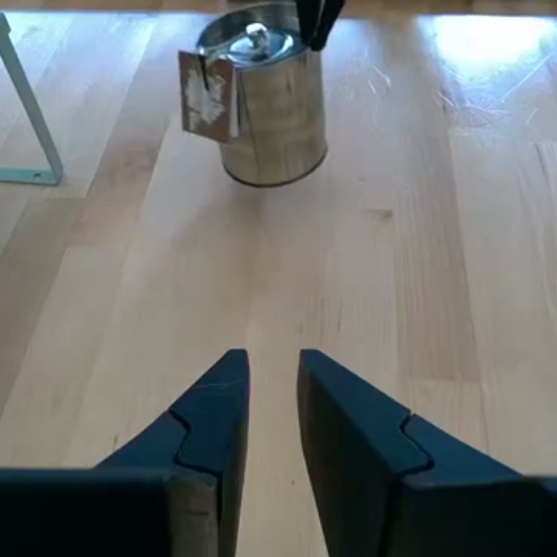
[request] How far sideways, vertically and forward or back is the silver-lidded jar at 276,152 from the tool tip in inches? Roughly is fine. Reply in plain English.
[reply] Relative to the jaws and in their own frame, the silver-lidded jar at 276,152 is 1 inch right, 1 inch up and 10 inches forward.
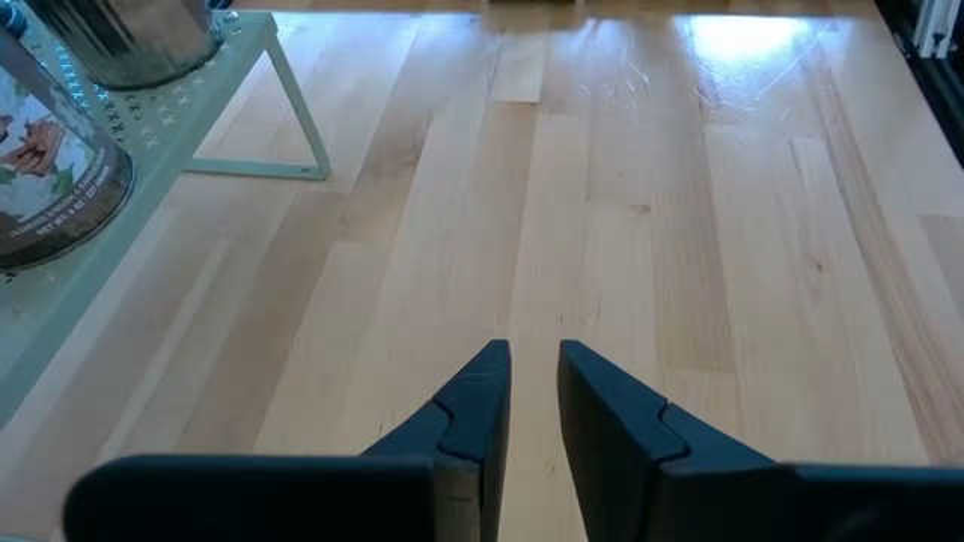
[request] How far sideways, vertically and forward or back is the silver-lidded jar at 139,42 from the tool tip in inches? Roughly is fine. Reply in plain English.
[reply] Relative to the jaws and in their own frame, the silver-lidded jar at 139,42 is 7 inches left, 3 inches up and 7 inches forward.
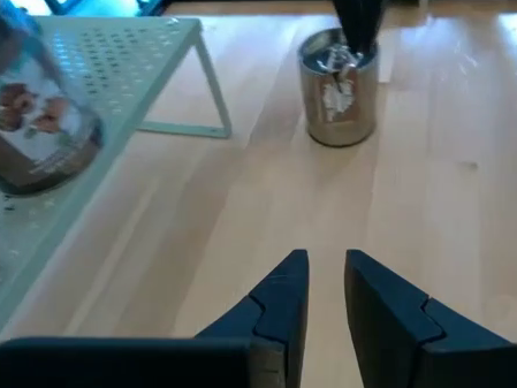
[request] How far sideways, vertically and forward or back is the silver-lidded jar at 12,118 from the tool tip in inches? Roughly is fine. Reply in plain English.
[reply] Relative to the jaws and in their own frame, the silver-lidded jar at 12,118 is 6 inches left, 1 inch up and 4 inches forward.
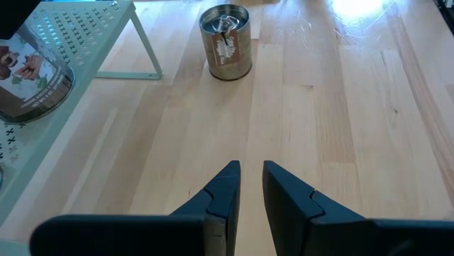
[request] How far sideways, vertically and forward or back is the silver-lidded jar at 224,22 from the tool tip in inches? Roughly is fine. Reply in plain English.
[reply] Relative to the jaws and in their own frame, the silver-lidded jar at 224,22 is 1 inch left, 3 inches up and 10 inches forward.
